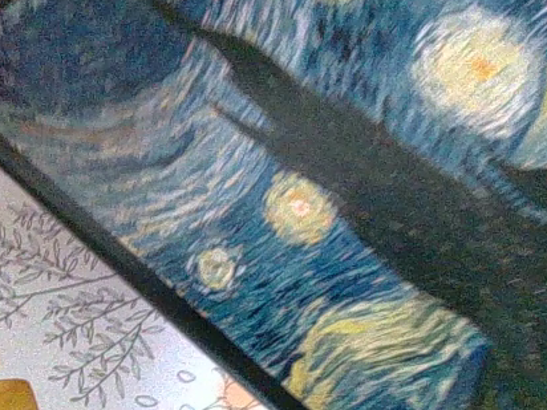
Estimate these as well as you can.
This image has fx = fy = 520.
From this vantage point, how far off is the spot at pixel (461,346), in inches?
4.2
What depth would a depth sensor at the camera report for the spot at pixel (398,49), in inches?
4.6
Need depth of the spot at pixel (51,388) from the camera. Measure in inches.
7.0
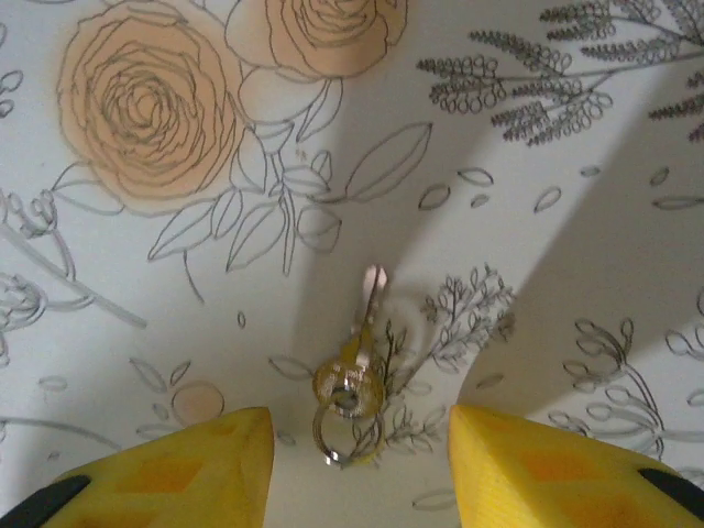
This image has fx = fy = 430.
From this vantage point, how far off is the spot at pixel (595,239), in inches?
3.3
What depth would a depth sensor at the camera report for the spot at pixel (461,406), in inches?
3.4
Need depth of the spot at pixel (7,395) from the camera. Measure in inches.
4.0
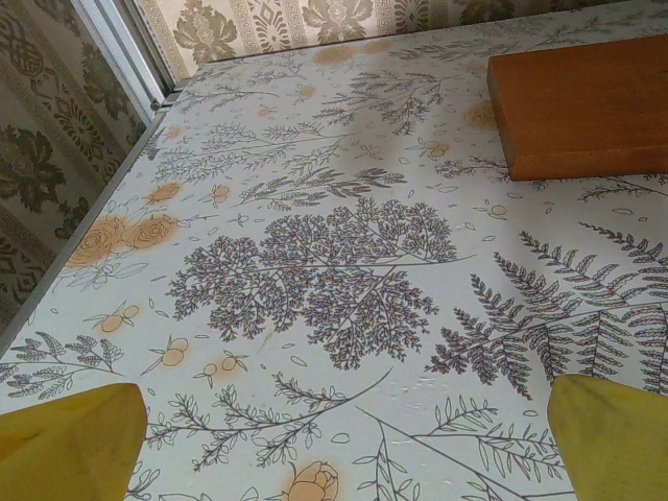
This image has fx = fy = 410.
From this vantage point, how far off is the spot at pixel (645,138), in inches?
8.3
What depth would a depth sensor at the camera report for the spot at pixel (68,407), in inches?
3.1
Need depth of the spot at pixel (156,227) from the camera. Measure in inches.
10.4
